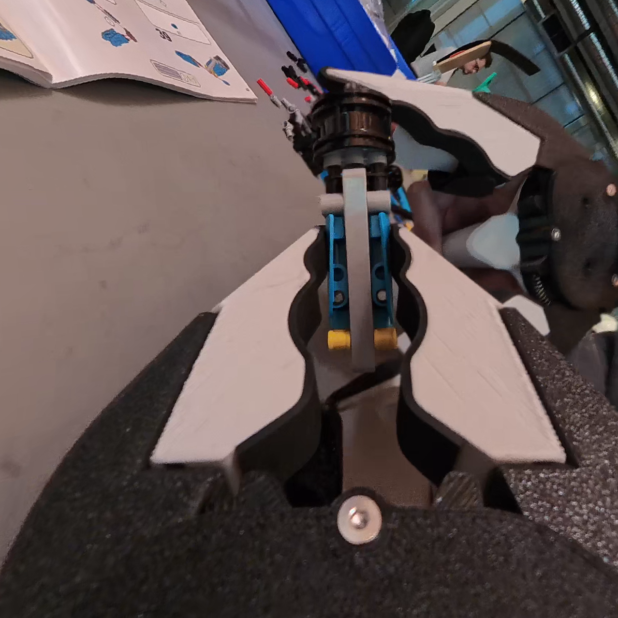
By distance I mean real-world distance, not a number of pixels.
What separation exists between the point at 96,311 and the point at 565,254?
0.190 metres

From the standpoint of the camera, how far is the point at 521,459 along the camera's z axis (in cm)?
6.2

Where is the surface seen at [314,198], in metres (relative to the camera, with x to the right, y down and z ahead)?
(0.007, -0.097, 0.329)

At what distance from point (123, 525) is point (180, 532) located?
0.44 inches

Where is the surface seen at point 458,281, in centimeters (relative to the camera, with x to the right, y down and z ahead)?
(4.0, -0.8, 9.9)

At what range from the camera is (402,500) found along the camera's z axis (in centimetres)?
23.4

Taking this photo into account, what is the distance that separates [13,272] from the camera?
5.33 inches

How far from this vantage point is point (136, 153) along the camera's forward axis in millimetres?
196

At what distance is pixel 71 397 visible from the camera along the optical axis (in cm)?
13.3

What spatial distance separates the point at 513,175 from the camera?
0.503ft

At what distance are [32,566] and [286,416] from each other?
0.037 metres

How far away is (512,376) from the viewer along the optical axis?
73 mm

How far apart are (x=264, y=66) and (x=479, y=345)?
0.398m

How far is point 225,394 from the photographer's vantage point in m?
0.078

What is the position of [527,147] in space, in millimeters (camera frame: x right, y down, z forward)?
(98, -73, 155)

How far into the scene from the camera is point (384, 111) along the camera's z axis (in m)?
0.123

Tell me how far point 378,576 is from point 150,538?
0.031 meters
